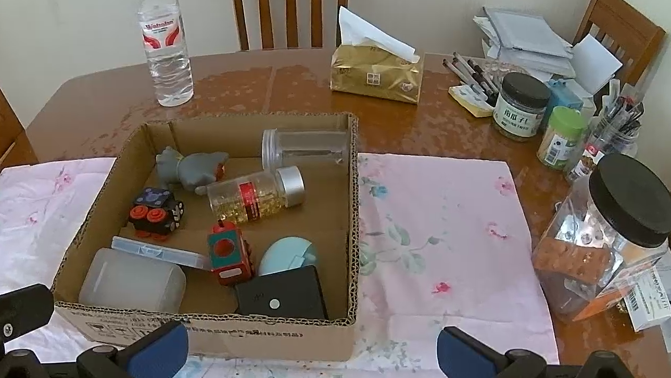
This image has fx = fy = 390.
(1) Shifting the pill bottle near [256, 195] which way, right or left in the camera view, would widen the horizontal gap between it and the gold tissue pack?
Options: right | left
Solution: left
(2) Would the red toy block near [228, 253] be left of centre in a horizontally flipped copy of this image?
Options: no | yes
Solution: no
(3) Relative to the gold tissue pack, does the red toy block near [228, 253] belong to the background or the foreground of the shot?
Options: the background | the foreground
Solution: the foreground
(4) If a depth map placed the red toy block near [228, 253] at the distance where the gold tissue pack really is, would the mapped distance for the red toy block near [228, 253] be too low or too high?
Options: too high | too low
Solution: too high
